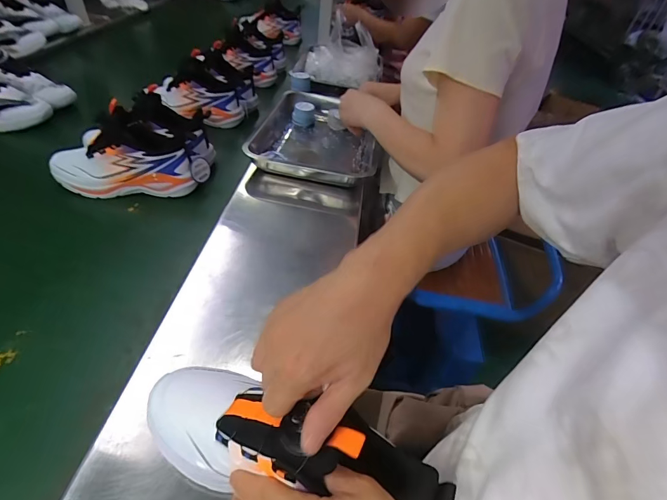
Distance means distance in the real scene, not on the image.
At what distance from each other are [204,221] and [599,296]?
1.937 feet

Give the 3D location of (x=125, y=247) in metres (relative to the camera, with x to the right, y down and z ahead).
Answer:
(-0.340, -0.004, 0.579)

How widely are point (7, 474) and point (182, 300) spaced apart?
23.3 cm

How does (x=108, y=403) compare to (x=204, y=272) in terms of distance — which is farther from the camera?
(x=204, y=272)

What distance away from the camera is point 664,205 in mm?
233

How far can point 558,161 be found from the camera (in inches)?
11.72

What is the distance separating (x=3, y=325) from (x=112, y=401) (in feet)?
0.654

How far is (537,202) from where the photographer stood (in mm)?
320

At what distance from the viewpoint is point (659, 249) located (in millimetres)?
218

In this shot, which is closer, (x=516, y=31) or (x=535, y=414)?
(x=535, y=414)

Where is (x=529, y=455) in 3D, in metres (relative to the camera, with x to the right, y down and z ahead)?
(0.138, 0.145, 0.259)

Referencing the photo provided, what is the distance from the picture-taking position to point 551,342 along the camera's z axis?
279 millimetres

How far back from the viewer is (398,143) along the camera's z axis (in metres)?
0.590

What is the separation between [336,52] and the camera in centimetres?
100.0

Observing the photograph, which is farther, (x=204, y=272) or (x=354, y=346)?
(x=204, y=272)

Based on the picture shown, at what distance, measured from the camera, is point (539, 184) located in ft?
1.023

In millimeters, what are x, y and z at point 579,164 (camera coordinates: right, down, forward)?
(192, -68, 286)

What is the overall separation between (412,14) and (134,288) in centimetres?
76.7

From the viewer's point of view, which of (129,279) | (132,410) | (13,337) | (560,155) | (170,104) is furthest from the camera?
(170,104)

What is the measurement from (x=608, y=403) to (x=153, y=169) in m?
0.676

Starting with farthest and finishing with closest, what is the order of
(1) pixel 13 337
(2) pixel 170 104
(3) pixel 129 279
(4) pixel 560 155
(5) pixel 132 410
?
1. (2) pixel 170 104
2. (3) pixel 129 279
3. (1) pixel 13 337
4. (5) pixel 132 410
5. (4) pixel 560 155

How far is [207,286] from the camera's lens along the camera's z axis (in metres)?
0.498

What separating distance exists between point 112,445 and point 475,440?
13.27 inches
